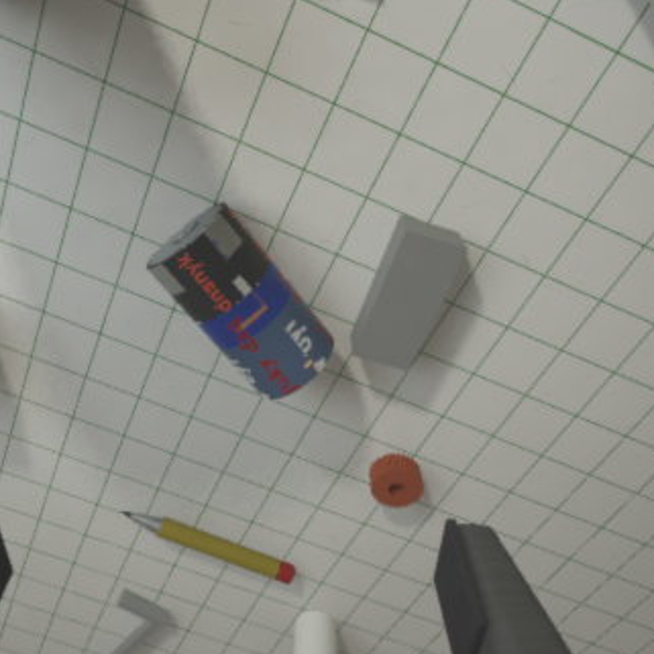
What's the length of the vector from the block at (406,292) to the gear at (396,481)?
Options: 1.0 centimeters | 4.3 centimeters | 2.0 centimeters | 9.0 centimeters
9.0 centimeters
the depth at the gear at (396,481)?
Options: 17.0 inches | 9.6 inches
9.6 inches
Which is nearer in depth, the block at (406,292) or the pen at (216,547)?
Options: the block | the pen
the block
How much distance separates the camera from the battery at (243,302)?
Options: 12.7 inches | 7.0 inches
7.0 inches
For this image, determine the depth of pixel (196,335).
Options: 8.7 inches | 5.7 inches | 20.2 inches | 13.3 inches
8.7 inches
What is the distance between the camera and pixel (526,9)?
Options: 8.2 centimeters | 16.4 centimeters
16.4 centimeters
